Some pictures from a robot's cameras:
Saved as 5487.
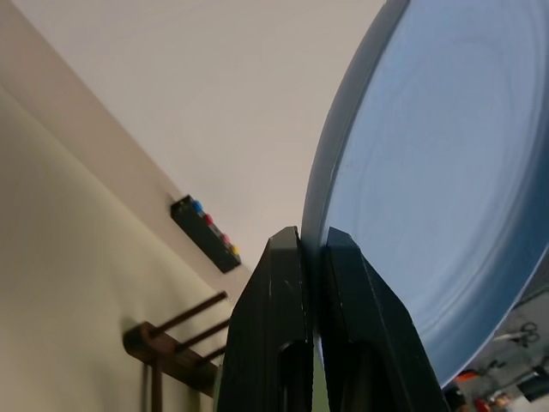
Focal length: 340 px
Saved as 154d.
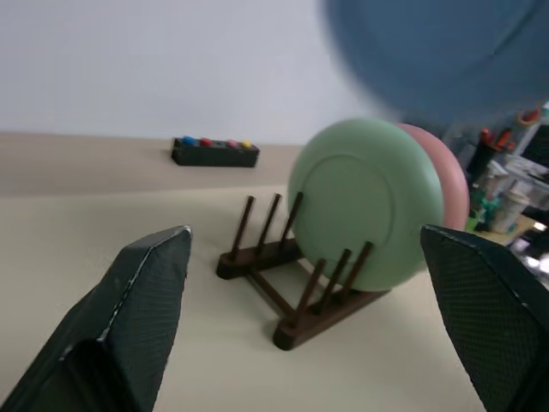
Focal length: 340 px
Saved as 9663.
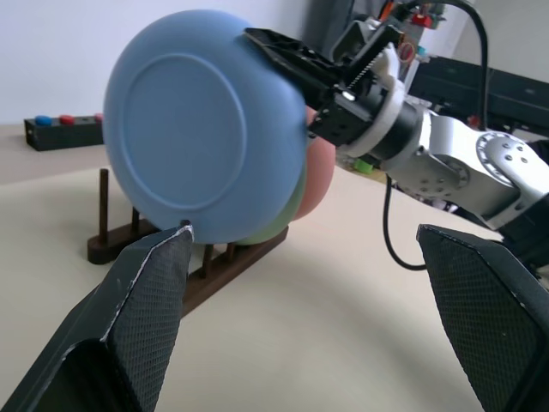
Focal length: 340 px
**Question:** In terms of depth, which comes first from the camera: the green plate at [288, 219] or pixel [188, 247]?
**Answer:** Pixel [188, 247].

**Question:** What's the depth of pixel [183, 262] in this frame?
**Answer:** About 9.3 cm.

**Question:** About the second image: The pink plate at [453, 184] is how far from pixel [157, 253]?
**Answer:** About 31.0 cm.

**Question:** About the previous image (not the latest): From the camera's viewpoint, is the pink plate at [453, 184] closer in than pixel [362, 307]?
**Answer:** Yep.

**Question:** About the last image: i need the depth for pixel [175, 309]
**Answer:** About 8.6 cm.

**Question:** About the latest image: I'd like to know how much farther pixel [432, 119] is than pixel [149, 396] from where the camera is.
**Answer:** About 19.6 cm.

